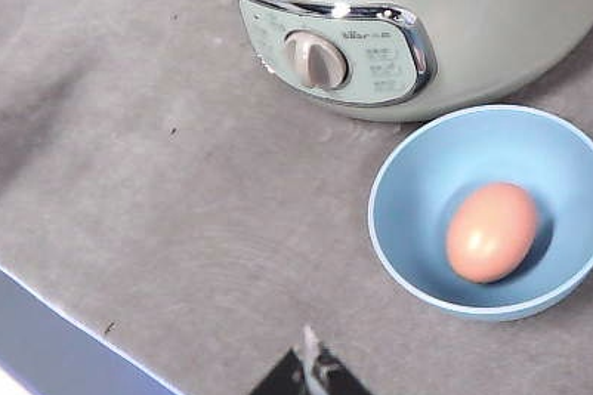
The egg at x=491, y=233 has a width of 42 millimetres.
